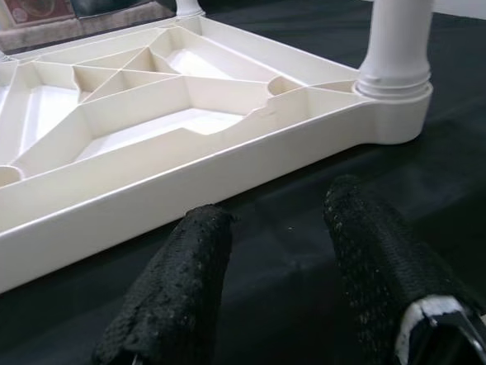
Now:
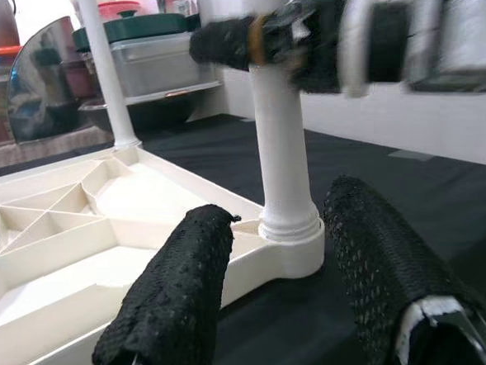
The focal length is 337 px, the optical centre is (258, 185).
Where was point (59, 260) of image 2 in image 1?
[137, 115]
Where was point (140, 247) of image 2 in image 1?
[216, 110]
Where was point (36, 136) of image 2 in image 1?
[95, 11]
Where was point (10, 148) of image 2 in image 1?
[71, 22]
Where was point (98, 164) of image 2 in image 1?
[162, 32]
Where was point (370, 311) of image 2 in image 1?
on the gripper
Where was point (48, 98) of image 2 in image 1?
out of view
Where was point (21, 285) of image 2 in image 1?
[104, 135]
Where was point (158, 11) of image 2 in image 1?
out of view
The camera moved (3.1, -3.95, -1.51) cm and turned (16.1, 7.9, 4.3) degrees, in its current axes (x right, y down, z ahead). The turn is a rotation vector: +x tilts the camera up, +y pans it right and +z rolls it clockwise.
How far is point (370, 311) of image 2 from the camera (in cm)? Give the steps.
Same point in image 1: it moves with the camera, so can't triangulate
Depth ≈ 6.8 cm
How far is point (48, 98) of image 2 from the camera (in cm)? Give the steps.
Same point in image 1: out of view, so can't triangulate
Depth ≈ 102.6 cm
